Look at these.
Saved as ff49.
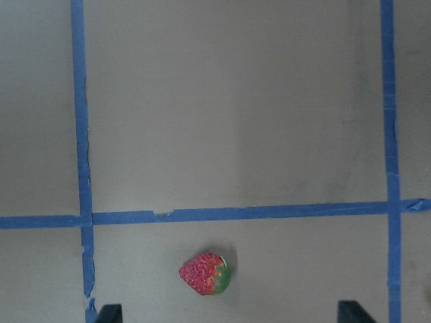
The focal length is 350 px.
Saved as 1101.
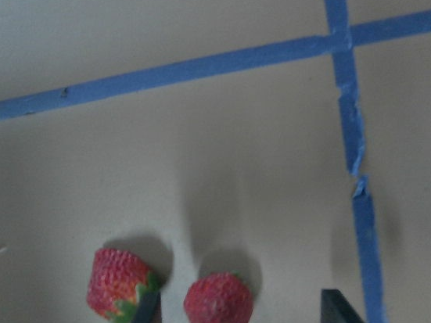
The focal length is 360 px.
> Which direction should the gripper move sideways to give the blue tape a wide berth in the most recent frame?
left
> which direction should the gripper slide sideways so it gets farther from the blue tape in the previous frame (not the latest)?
left
